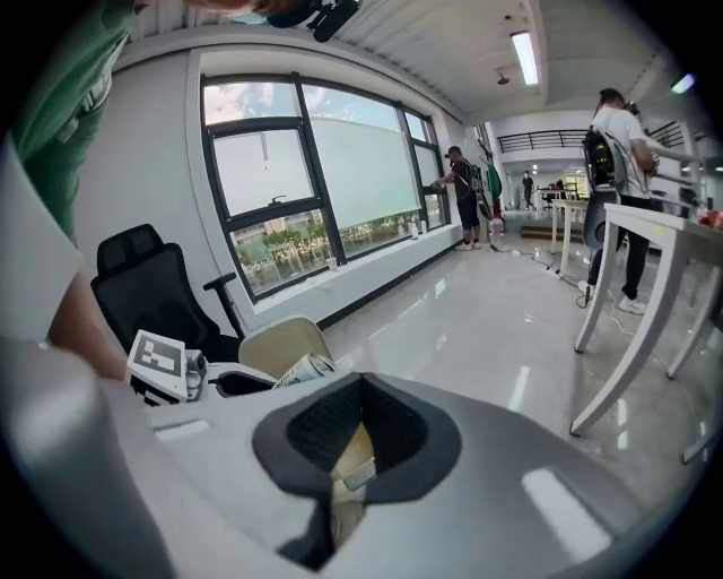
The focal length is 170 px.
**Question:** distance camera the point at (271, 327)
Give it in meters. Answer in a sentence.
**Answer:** From the lens, the point at (271, 327) is about 0.295m away.

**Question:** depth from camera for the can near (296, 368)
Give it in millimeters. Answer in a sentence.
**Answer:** The can near (296, 368) is at a depth of 203mm.

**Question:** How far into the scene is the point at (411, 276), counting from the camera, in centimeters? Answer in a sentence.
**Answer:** The camera sees the point at (411, 276) at a depth of 204.1cm.

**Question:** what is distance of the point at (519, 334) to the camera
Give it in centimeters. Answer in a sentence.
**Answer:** The distance from the camera to the point at (519, 334) is 81.0cm.

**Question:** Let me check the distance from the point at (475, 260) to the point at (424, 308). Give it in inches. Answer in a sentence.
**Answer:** The distance of the point at (475, 260) from the point at (424, 308) is about 52.1in.

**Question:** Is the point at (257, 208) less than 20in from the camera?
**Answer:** no

